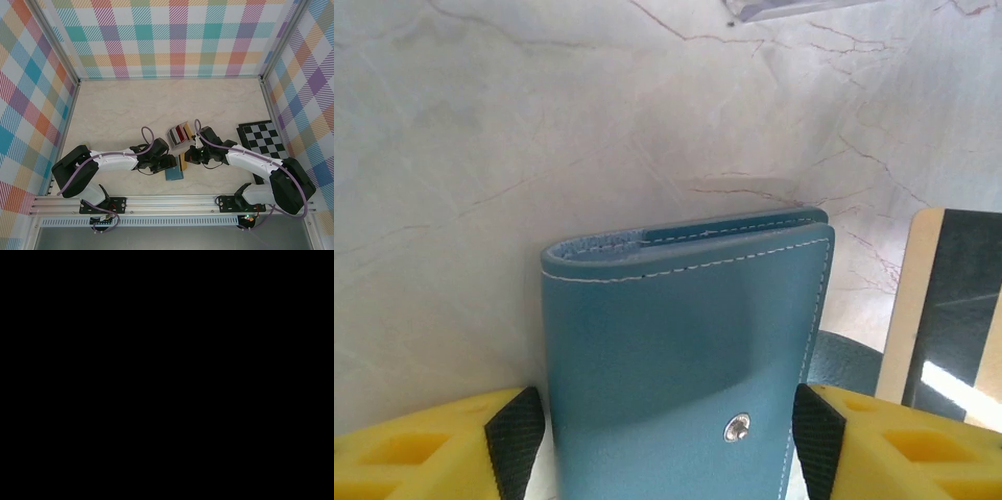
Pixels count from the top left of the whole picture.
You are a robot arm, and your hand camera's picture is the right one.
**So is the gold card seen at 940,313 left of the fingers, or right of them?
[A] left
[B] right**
B

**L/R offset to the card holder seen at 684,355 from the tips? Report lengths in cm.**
0.4 centimeters right

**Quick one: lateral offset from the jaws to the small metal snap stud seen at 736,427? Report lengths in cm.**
1.9 centimeters right

